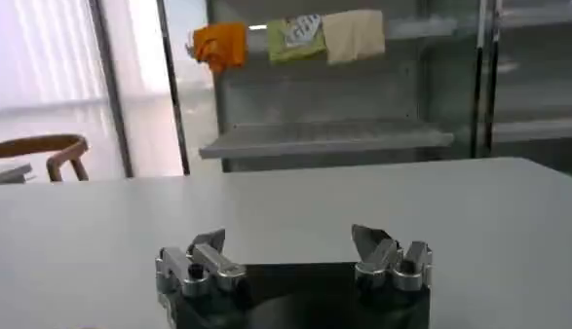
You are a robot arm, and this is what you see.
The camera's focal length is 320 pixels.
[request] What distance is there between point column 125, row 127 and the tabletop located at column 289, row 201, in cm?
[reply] Estimated: 171.6cm.
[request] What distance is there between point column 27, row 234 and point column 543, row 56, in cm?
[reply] Estimated: 175.7cm.
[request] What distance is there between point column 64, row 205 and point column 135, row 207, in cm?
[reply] Estimated: 14.5cm.
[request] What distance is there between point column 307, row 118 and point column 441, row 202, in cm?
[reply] Estimated: 112.7cm.
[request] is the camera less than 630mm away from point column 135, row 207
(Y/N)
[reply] Y
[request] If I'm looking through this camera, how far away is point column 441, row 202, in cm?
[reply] Roughly 42.5cm.
